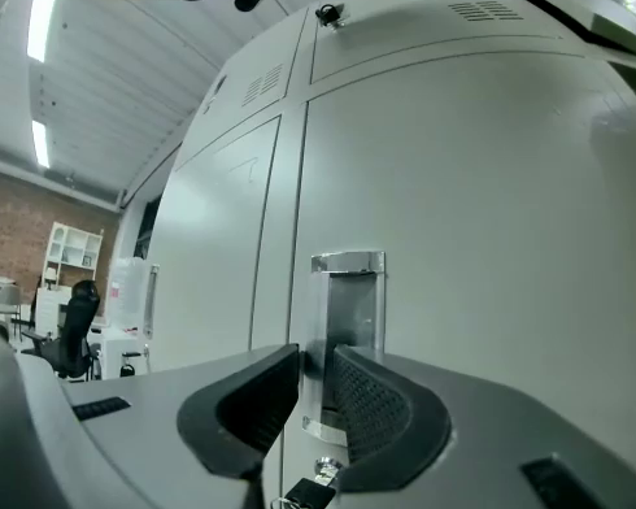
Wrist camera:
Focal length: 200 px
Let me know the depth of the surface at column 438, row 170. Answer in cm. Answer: It's roughly 8.8 centimeters from the lens.
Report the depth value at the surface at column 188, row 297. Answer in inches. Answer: Depth: 6.8 inches.
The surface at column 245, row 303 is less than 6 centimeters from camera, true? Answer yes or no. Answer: No
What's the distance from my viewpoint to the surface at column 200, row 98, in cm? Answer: I'd say 136.2 centimeters.
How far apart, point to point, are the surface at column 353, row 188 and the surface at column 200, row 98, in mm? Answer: About 2194 millimeters apart.
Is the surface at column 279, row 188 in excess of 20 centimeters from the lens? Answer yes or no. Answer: No
